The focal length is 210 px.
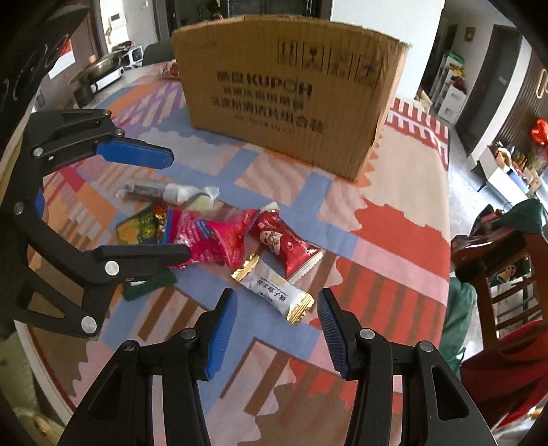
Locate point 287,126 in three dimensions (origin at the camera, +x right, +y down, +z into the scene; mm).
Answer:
(10, -108, 188)

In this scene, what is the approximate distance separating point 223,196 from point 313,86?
0.13 meters

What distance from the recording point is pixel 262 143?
227 mm

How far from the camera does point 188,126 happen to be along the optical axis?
0.26m

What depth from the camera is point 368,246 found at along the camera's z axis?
173 millimetres

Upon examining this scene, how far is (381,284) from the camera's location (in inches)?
6.11

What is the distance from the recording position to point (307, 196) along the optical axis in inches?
7.78

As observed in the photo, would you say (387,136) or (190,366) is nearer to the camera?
(190,366)

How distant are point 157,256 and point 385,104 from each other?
0.599ft

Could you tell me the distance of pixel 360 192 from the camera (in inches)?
7.98

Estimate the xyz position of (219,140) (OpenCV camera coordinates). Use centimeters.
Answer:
(-7.2, -12.0, 24.0)

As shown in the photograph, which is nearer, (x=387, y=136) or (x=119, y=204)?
(x=119, y=204)

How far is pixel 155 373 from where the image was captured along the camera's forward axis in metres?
0.06

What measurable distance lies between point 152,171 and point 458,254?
439 millimetres

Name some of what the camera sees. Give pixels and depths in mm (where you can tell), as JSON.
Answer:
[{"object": "red candy packet", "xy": [284, 243], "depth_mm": 151}, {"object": "metal pot", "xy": [102, 68]}, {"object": "open cardboard box", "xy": [290, 86], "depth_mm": 147}, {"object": "wooden chair", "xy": [507, 274]}]

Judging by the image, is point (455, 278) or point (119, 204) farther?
point (455, 278)

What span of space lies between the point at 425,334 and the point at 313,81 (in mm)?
227

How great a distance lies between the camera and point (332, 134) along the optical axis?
172 mm
